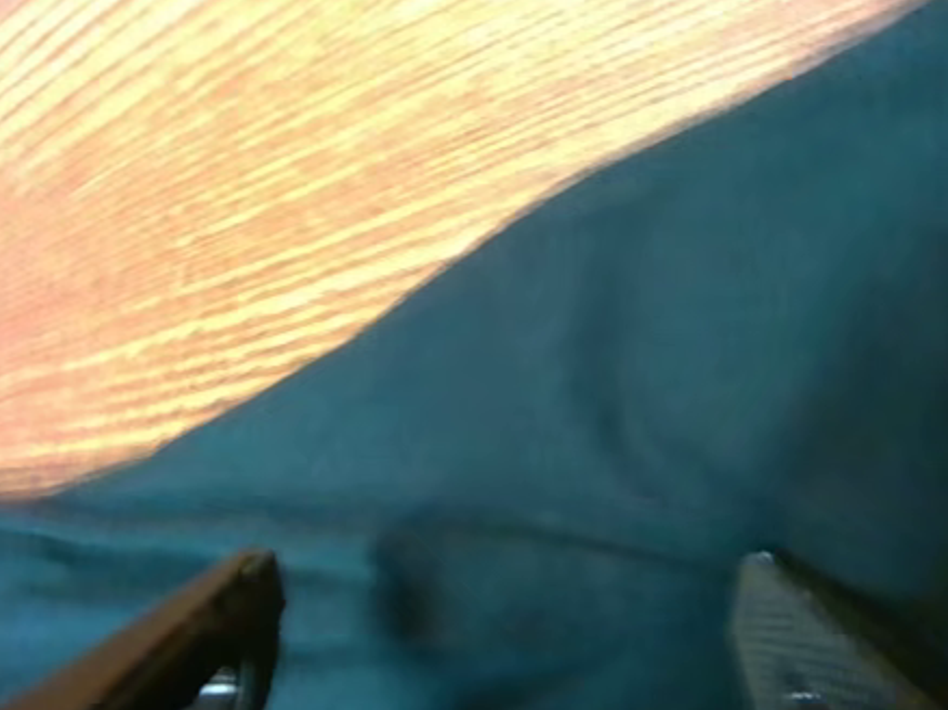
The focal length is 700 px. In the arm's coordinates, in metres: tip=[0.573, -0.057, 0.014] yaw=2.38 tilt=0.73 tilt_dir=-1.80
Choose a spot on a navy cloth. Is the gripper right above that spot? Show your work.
Navy cloth: at (830, 340)
Spot straight below the gripper: (551, 569)
Gap right in the picture ≈ 0.042 m
Gap up in the picture ≈ 0.033 m
Picture right, in the arm's axes = (cos(yaw), sin(yaw)) = (cos(2.38), sin(2.38)) = (-0.724, 0.690)
Picture up, in the arm's axes = (-sin(yaw), cos(yaw)) = (-0.690, -0.724)
Move = gap right · picture right + gap up · picture up = 0.042 · (-0.724, 0.690) + 0.033 · (-0.690, -0.724) = (-0.053, 0.005) m
Target = tip + move = (0.573, -0.057) + (-0.053, 0.005) = (0.520, -0.052) m
Distance to move = √((-0.053)² + 0.005²) = 0.053 m
Lined up (within 0.02 m)? 0.053 ≥ 0.02, so no
